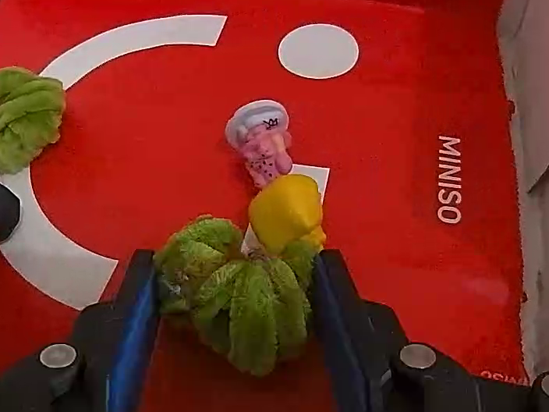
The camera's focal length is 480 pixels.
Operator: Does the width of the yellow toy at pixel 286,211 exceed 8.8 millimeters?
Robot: Yes.
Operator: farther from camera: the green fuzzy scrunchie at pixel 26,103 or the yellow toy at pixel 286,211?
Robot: green fuzzy scrunchie
